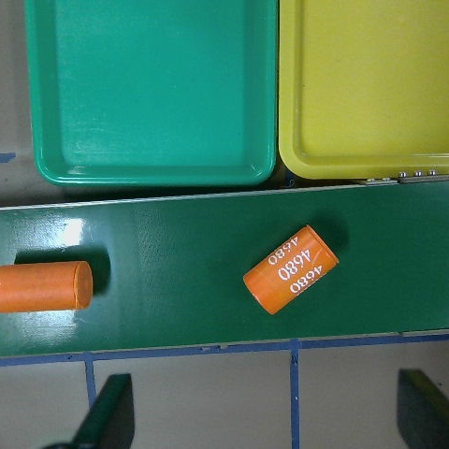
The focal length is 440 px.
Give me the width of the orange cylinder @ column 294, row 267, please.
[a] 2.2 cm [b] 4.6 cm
[b] 4.6 cm
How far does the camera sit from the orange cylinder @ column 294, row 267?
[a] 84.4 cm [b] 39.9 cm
[b] 39.9 cm
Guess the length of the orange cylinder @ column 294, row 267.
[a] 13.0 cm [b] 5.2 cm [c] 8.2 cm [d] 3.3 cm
[c] 8.2 cm
